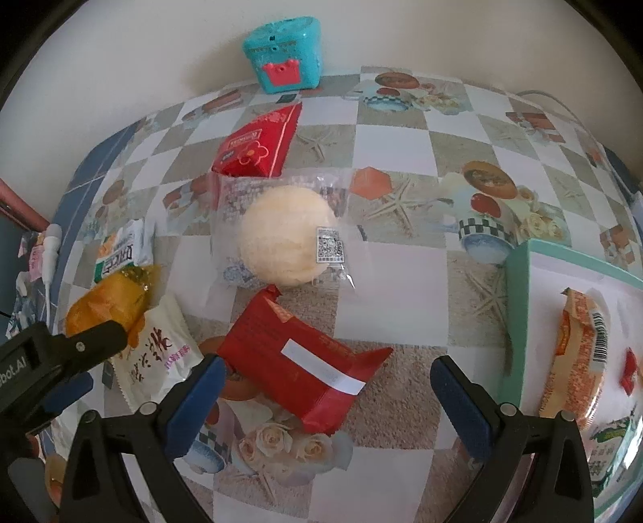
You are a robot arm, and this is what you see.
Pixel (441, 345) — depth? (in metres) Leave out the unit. 0.128
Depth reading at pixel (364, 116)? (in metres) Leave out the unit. 0.196
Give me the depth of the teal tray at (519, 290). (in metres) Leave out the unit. 0.111
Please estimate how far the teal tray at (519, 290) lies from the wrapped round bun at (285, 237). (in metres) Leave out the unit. 0.134
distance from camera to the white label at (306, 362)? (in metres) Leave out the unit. 0.111
